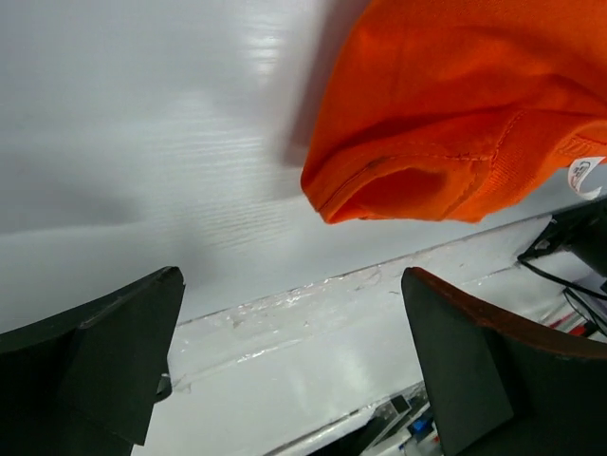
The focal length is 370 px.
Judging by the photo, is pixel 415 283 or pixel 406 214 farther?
pixel 406 214

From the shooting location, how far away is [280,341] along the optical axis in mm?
307

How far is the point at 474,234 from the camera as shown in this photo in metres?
0.343

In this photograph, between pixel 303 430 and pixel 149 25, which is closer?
pixel 149 25

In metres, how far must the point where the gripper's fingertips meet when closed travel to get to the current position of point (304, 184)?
0.043

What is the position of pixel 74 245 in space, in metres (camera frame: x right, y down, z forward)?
(-0.096, 0.005, 0.152)

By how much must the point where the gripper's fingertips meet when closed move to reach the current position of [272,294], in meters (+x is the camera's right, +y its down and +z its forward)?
(-0.017, 0.025, 0.101)

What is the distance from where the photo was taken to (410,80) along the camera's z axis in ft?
0.459

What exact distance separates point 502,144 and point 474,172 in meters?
0.016

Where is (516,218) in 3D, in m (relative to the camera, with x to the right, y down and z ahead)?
(0.206, -0.014, 0.361)

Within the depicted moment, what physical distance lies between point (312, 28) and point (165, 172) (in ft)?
0.258

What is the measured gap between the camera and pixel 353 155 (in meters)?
0.146

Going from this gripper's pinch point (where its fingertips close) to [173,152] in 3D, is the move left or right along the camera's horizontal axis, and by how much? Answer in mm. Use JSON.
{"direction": "left", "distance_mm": 46}

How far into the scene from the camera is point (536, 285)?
0.605 m

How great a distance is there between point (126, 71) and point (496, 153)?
0.129 m

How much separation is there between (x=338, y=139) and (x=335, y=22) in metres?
0.043

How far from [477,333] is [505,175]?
7.5 centimetres

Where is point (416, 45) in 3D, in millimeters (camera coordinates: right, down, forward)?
(39, -67, 131)

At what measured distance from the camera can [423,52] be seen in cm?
13.3

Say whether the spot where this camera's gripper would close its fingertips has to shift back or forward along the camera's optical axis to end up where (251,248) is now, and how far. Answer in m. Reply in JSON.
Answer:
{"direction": "forward", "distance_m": 0.057}

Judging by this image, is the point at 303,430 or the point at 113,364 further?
the point at 303,430

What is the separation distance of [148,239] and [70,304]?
5.0cm

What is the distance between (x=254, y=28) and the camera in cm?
12.6

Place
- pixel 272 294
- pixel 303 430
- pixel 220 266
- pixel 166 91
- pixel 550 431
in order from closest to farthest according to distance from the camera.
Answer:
1. pixel 550 431
2. pixel 166 91
3. pixel 220 266
4. pixel 272 294
5. pixel 303 430

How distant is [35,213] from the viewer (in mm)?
135

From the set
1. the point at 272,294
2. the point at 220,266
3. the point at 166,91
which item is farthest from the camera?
the point at 272,294

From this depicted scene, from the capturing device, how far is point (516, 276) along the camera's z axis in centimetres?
51.0
